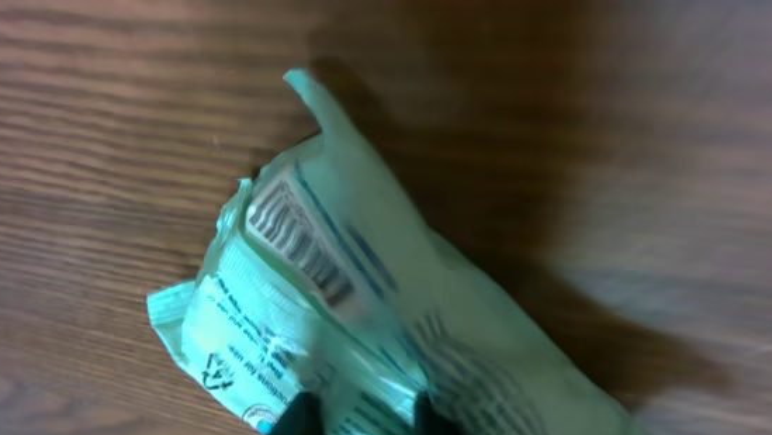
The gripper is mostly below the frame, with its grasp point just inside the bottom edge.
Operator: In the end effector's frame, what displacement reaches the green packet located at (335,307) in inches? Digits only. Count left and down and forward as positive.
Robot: [0.3, -1.1, 0.0]
